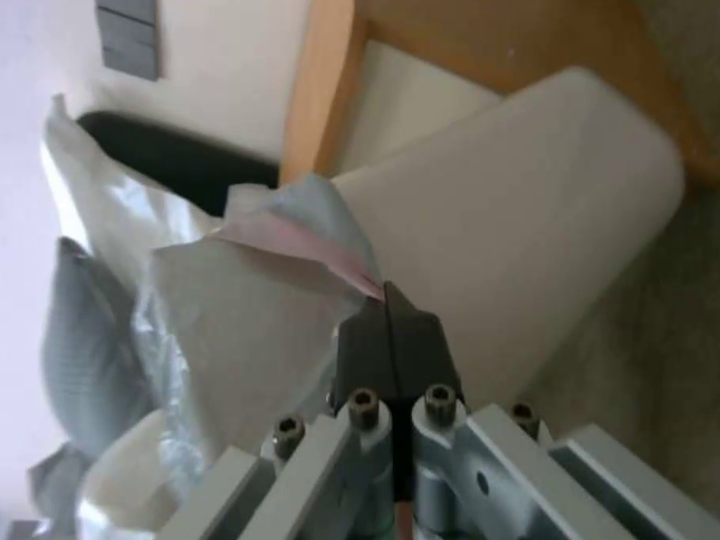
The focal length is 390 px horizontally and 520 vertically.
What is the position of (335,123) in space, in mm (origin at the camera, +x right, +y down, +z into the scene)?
(-21, -97, 337)

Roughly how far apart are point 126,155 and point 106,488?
0.509 meters

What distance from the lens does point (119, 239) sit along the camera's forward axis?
68.3 cm

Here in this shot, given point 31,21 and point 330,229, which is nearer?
point 330,229

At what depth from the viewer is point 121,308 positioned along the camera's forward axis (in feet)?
2.152

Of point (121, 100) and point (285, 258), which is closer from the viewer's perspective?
point (285, 258)

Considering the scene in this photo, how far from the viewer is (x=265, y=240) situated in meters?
0.160

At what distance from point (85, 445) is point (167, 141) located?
42.9cm

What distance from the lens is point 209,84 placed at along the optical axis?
2.283 feet

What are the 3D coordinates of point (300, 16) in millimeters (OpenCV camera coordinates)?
(-98, -313, 627)

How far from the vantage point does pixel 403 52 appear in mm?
313

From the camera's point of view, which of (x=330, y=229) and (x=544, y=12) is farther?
(x=544, y=12)

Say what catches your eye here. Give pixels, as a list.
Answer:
- trash can (514, 242)

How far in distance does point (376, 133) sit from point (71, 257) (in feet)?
1.886

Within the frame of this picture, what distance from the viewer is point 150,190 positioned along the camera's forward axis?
0.685m

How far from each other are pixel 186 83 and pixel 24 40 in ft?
0.814

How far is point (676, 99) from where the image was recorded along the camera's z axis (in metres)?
0.467

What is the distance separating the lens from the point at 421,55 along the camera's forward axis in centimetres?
31.7
